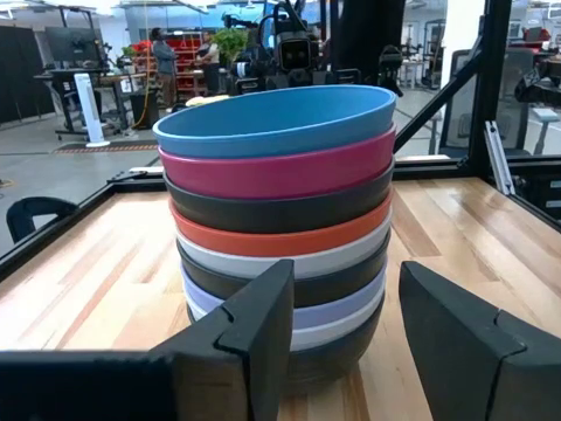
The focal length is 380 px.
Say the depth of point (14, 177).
404.4cm

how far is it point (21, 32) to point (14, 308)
644.3cm

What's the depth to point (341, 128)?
18.1cm

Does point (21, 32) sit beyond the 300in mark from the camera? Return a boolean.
False

